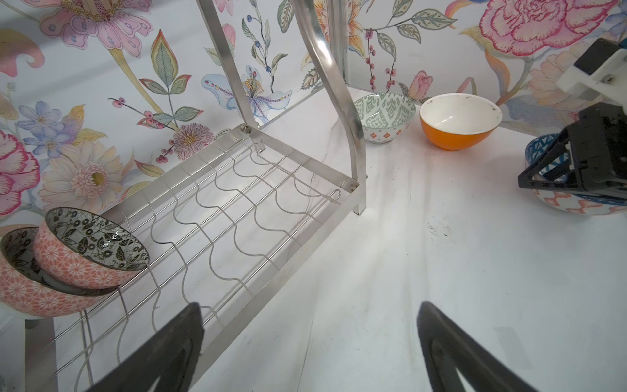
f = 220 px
Operator: Is the gap between the fingertips and the pink-sided floral bowl at (x=49, y=296) smaller than 10 cm? Yes or no?
Robot: No.
Operator: I need to line up with the dish rack at (x=232, y=219). How far sideways?
Robot: 13.0 cm to the left.
Operator: Range to the dish rack at (x=232, y=219)?
Robot: 36.5 cm.
